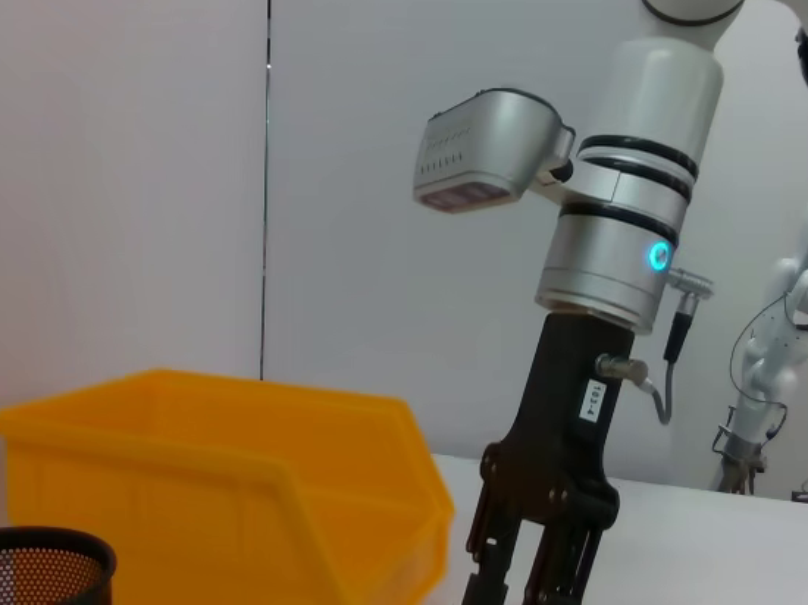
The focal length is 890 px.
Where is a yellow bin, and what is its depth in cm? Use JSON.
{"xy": [218, 489], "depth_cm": 42.4}
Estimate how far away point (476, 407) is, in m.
0.86
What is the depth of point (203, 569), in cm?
43.3
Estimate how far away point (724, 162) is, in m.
2.23
